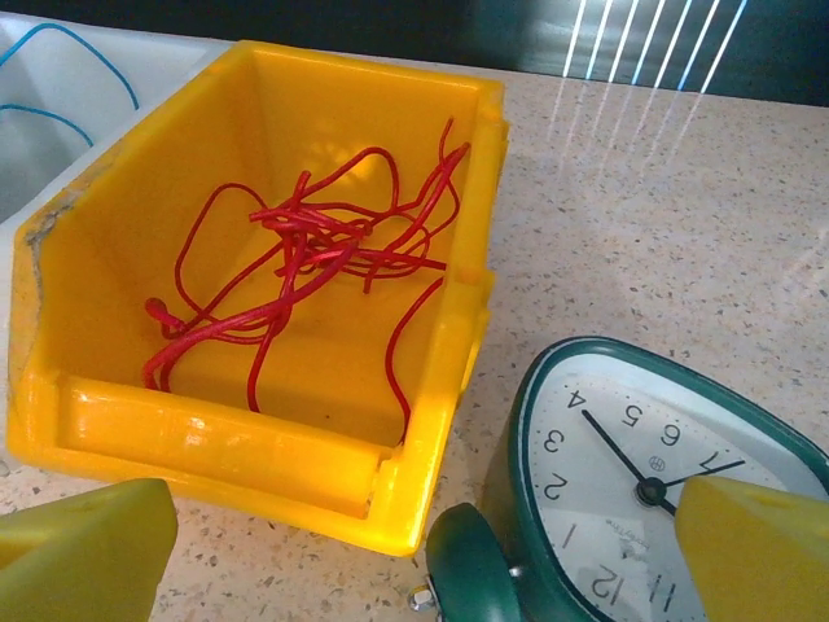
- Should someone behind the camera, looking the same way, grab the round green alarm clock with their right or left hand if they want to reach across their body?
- left
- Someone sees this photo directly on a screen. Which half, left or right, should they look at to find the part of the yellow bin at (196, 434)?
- left
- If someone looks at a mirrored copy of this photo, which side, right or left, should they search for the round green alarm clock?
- left
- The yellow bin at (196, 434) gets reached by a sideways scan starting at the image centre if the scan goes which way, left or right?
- left
